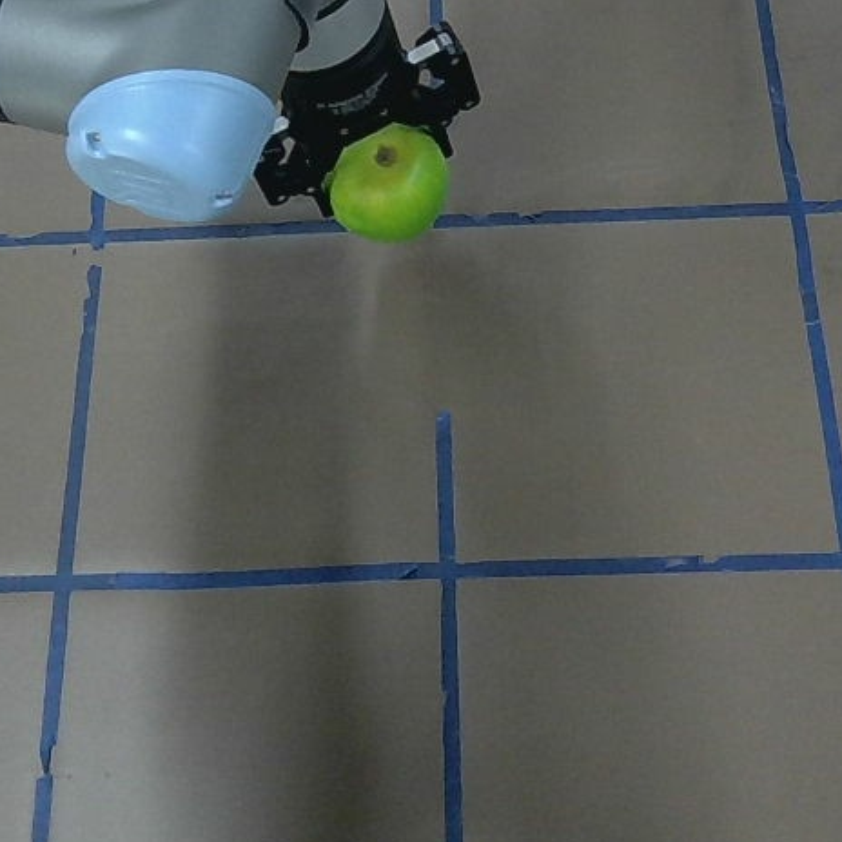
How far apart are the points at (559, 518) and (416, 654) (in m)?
0.12
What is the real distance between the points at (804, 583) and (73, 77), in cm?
53.2
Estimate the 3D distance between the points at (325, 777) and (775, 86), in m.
0.56
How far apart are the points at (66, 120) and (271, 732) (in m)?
0.41
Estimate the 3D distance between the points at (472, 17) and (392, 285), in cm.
22.5
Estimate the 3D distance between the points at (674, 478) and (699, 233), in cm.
17.2
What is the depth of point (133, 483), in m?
0.82
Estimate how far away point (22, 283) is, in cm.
88.3
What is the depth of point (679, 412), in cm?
82.4
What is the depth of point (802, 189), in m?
0.88
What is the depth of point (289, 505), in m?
0.81
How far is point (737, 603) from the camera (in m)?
0.77
